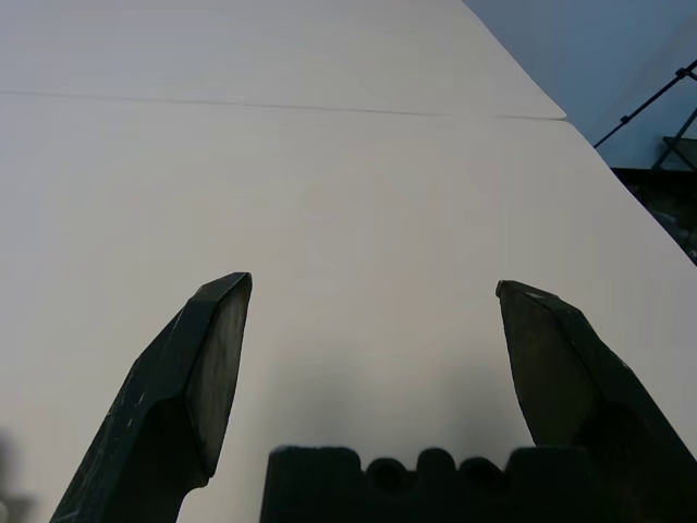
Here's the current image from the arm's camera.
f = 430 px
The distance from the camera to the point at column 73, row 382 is 0.183 meters.
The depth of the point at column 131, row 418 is 0.064 meters.
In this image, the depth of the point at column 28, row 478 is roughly 0.157 meters.
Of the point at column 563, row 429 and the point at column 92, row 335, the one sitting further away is the point at column 92, row 335.
